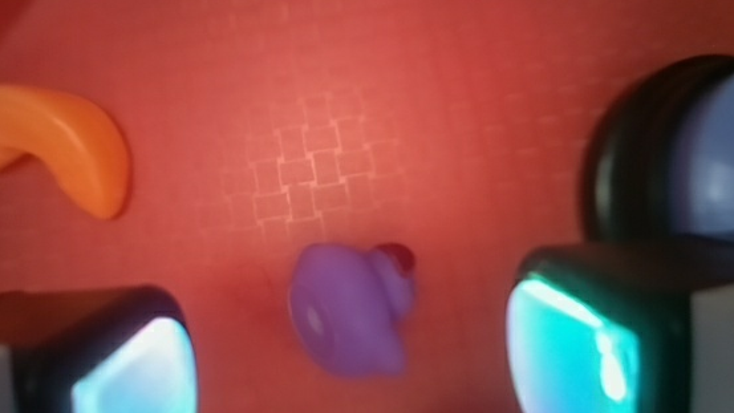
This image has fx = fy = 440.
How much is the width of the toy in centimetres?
2.9 cm
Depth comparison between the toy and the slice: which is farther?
the slice
